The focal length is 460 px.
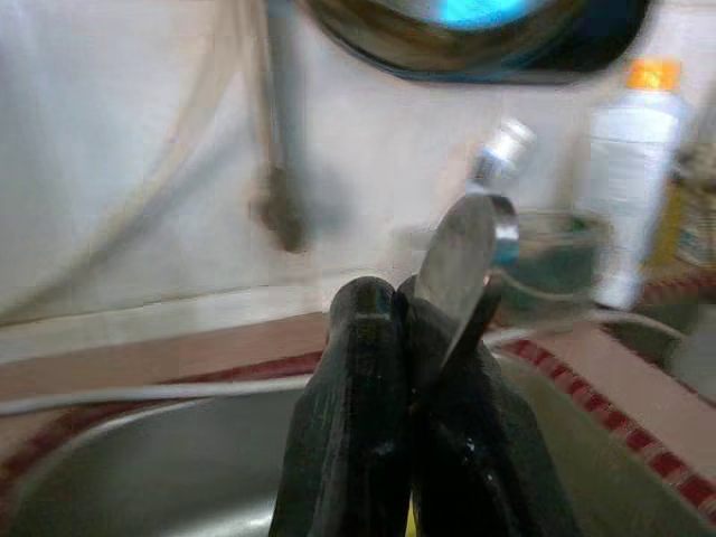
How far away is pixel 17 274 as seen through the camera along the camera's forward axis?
1.166 feet

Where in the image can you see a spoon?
(461, 269)

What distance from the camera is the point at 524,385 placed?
39.4 centimetres

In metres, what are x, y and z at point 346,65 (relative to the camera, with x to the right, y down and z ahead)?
(-0.011, -0.166, 0.369)

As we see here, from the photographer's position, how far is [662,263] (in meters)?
0.549

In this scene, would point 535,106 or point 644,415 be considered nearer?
point 644,415

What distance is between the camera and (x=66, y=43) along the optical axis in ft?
1.015

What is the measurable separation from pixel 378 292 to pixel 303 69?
0.323m

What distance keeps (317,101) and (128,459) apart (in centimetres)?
32.1

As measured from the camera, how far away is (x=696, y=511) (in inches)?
10.56

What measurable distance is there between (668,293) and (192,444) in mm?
513

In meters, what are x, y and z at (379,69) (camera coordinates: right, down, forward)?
(0.017, -0.167, 0.380)

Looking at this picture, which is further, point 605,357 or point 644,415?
point 605,357

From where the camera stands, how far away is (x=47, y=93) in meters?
0.317

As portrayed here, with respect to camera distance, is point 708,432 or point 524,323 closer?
point 708,432

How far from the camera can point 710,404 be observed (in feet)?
1.106

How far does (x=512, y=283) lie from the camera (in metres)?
0.398

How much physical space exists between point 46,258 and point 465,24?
0.367 metres
